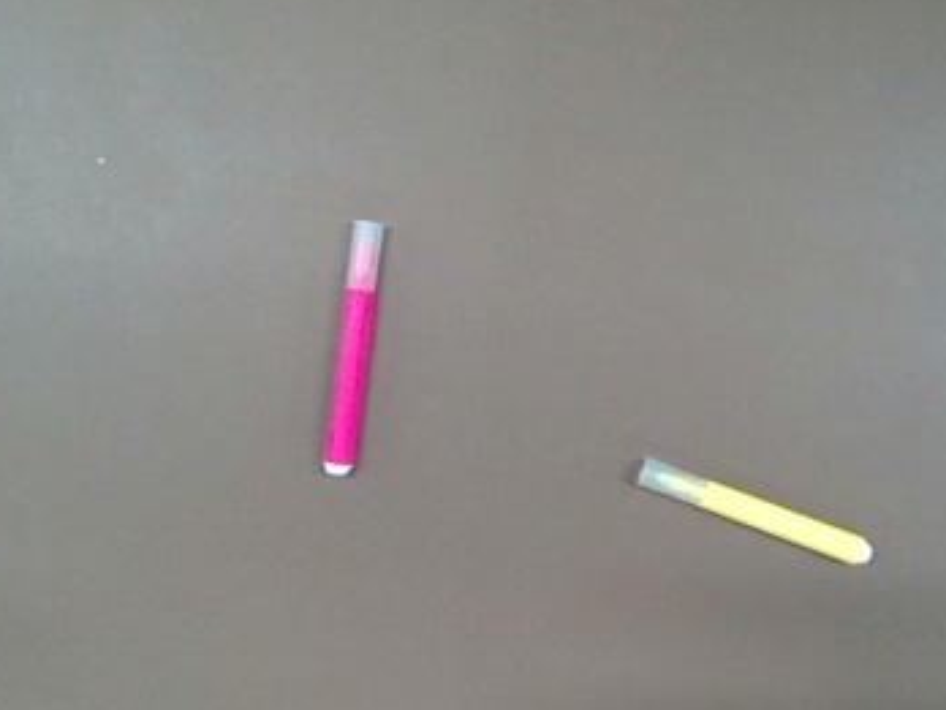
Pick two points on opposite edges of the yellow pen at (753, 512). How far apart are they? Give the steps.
True span ~ 13.6 cm
Opposite edges: (639, 470), (871, 556)
Apparent span = sqrt((871 - 639)**2 + (556 - 470)**2) = 247 px
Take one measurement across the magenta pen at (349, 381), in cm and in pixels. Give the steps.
True span ~ 13.3 cm
Opposite edges: (338, 475), (370, 221)
Apparent span = sqrt((370 - 338)**2 + (475 - 221)**2) = 256 px
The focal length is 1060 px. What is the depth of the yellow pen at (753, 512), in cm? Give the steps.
Distance = focal length * true span / apparent span = 1060 * 13.6 / 247 = 58.4 cm
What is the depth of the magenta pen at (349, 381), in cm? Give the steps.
Distance = focal length * true span / apparent span = 1060 * 13.3 / 256 = 55.1 cm
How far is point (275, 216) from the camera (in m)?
0.550
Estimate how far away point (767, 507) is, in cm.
56.6
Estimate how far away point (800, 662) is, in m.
0.581
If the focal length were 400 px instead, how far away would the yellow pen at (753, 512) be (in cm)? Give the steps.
Distance = focal length * true span / apparent span = 400 * 13.6 / 247 = 22.0 cm
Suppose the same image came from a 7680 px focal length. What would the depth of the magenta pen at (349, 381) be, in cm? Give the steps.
Distance = focal length * true span / apparent span = 7680 * 13.3 / 256 = 399.0 cm
